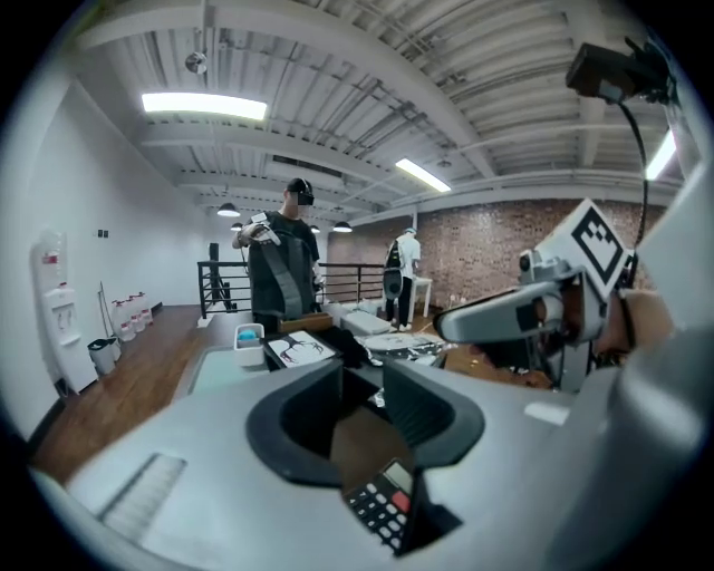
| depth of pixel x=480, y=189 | 2.7 m. |
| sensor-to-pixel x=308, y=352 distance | 0.4 m. |
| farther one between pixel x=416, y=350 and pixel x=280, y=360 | Pixel x=416, y=350. |
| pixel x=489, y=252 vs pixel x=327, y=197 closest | Pixel x=489, y=252. |
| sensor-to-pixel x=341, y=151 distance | 2.5 m. |
